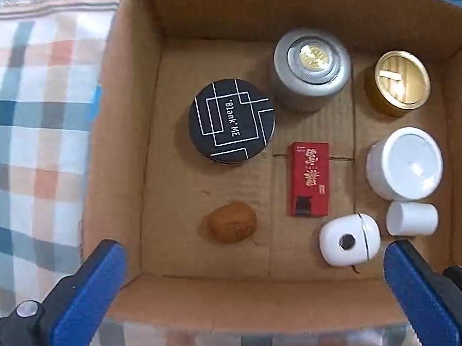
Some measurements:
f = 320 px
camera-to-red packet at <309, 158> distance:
28.7 cm.
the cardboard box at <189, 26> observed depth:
28.7 cm.
